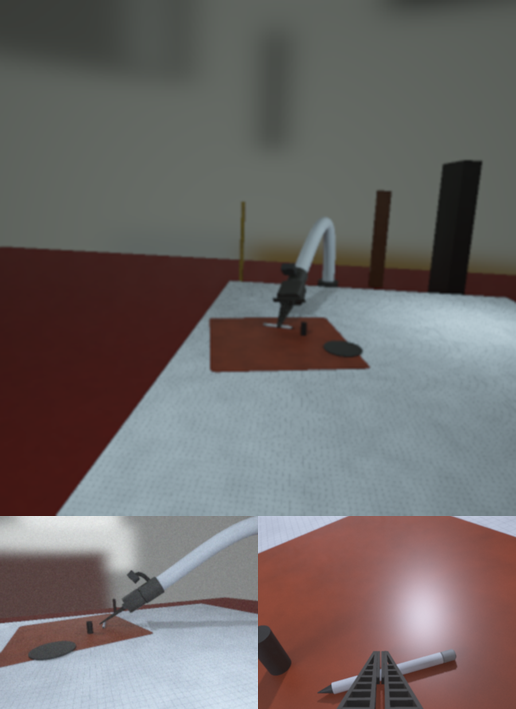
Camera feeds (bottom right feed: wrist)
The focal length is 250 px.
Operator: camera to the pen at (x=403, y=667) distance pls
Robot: About 16.7 centimetres.
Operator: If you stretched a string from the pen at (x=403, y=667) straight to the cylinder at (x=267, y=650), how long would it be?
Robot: About 9.2 centimetres.
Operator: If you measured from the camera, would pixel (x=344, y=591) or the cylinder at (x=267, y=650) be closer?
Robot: The cylinder at (x=267, y=650).
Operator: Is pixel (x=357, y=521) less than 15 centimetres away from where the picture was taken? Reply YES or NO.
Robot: NO.
